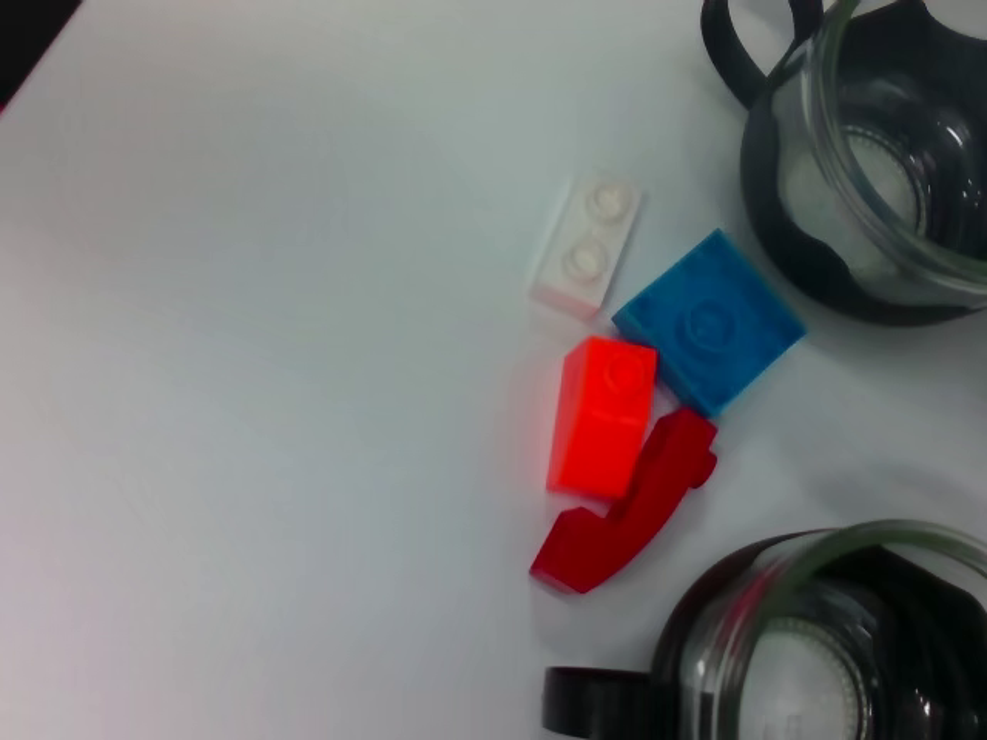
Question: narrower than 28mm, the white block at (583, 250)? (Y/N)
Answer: Y

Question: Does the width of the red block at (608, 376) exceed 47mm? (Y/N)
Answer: N

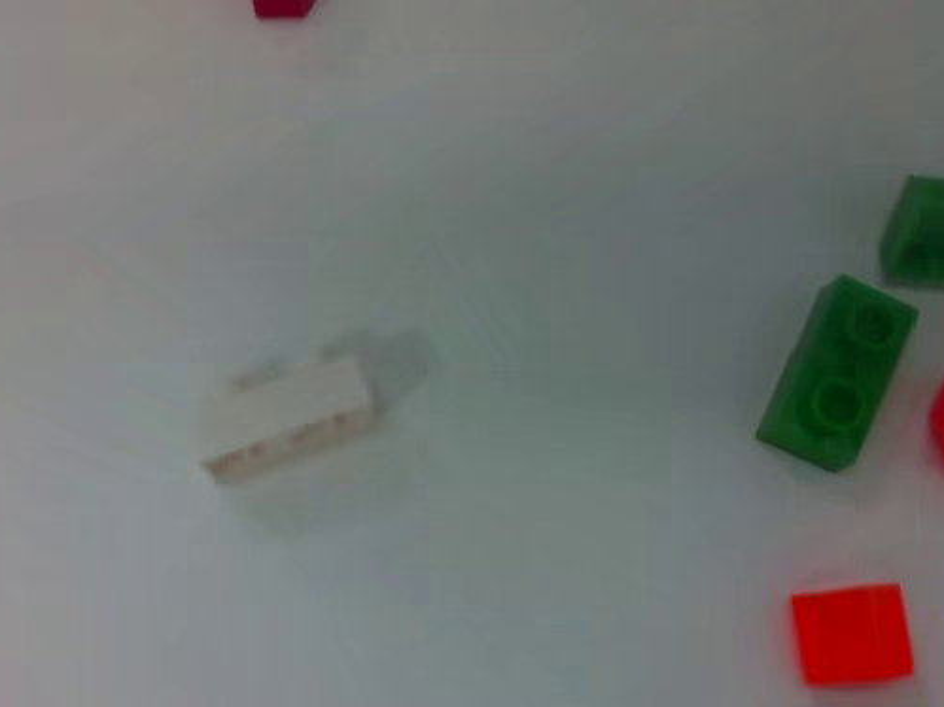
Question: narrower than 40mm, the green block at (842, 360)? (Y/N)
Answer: Y

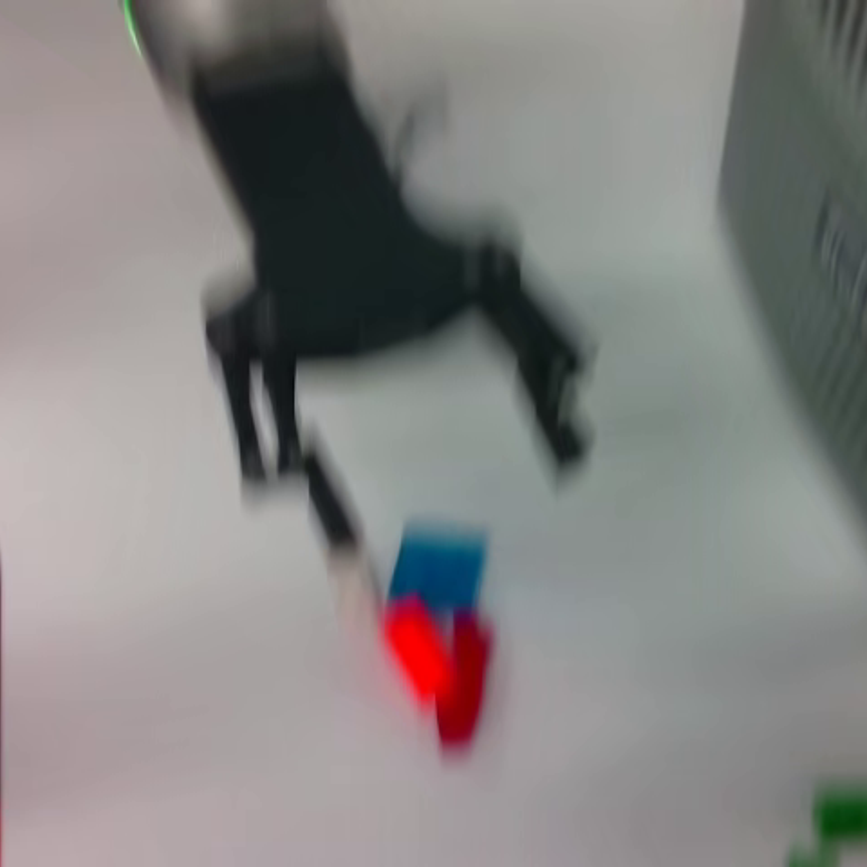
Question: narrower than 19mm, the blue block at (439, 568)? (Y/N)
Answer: N

